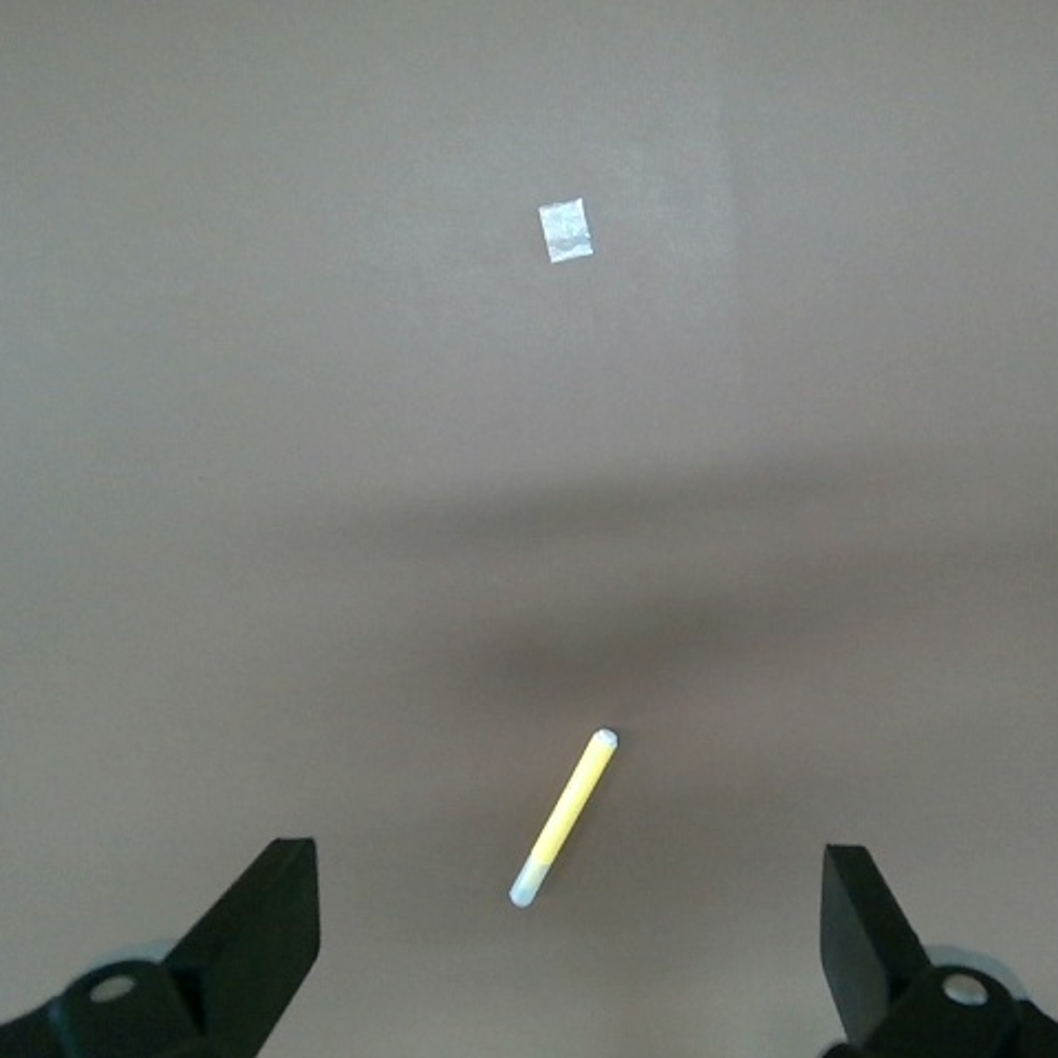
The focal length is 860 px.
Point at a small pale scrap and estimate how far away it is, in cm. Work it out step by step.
Location: (563, 219)
Endpoints: (560, 204), (572, 258)
Size in pixels = √((572 − 560)² + (258 − 204)²) = 55 px
True size ≈ 2.9 cm
Distance from the camera = focal length × true size ÷ size in pixels = 860 × 2.9 ÷ 55 = 45.3 cm
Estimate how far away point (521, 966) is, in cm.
57.6
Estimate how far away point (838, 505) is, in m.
0.504
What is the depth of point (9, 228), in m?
0.457
